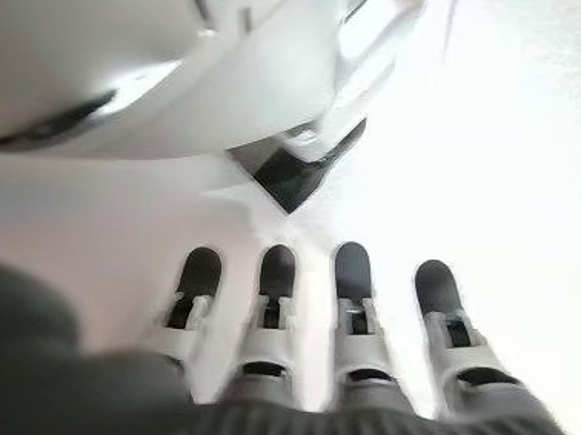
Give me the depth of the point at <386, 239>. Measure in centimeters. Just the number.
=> 57.9
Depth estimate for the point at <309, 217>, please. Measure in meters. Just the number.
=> 0.589
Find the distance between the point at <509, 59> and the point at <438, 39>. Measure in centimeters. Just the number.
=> 8.3
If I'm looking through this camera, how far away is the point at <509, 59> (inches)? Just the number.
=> 21.9
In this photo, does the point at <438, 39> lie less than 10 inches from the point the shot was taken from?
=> nope
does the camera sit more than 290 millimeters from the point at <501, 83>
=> yep
